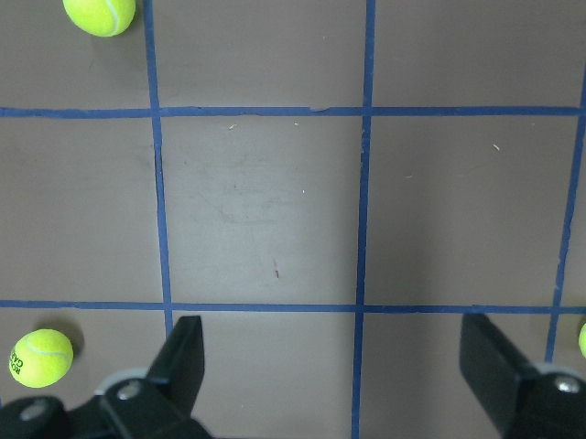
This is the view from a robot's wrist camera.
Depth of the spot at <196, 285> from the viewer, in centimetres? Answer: 52.8
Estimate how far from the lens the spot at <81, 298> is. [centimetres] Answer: 53.6
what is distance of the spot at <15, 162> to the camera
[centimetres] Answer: 50.0
